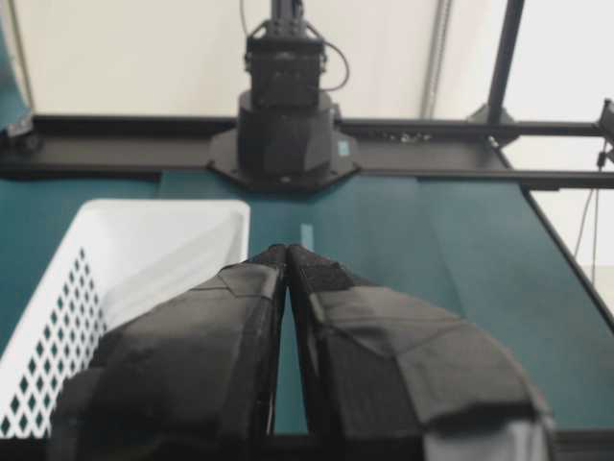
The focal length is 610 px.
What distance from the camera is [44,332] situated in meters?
0.418

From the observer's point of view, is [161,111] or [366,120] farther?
[161,111]

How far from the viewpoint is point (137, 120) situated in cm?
89.1

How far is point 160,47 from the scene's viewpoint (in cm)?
136.8

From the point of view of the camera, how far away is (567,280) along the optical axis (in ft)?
2.076

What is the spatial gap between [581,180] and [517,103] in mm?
673

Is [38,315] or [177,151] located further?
[177,151]

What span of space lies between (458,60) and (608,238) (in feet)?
2.089

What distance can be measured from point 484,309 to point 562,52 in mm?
1005

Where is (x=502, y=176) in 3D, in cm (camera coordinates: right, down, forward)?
(27.4, -6.7, 81.1)

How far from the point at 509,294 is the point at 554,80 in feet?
3.185

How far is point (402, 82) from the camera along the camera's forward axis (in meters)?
1.401

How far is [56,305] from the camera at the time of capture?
1.437ft

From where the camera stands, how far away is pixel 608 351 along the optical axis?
54.3 centimetres

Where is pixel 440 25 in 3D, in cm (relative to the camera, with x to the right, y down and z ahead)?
(31.6, -43.9, 132.9)

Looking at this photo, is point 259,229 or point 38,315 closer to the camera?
point 38,315

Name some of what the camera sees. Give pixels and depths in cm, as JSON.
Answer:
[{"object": "basket", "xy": [143, 250], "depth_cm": 53.4}]

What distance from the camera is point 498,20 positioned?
4.361ft
